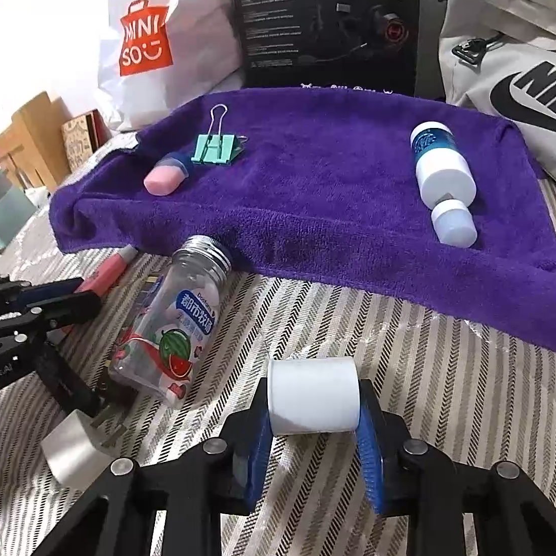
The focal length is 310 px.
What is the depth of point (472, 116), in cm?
21.4
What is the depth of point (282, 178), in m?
0.212
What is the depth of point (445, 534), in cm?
4.4
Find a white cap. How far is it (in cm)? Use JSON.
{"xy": [453, 221], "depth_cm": 15.0}
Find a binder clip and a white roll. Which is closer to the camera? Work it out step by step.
Binder clip: at (215, 149), depth ≈ 22.9 cm
White roll: at (310, 394), depth ≈ 10.0 cm
Compare the depths: 10.0 < 22.9
Answer: white roll
